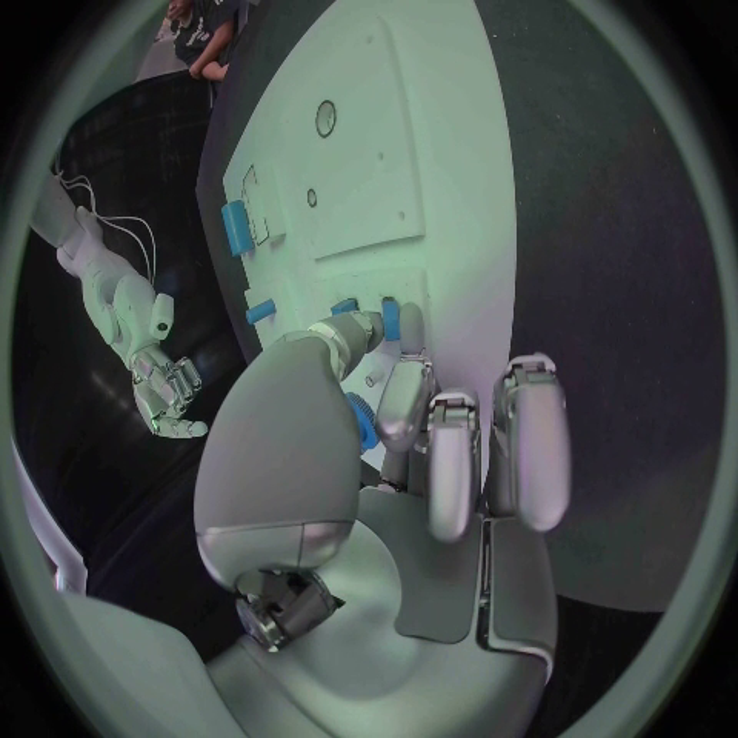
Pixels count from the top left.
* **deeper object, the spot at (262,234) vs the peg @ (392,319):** spot at (262,234)
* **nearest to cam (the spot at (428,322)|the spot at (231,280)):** spot at (428,322)
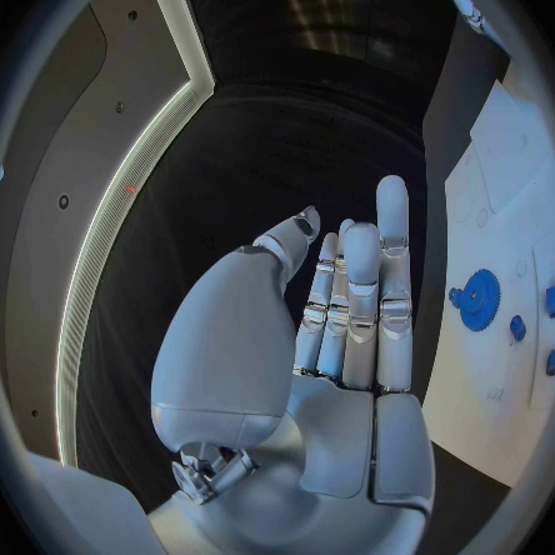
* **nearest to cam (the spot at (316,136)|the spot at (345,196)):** spot at (345,196)
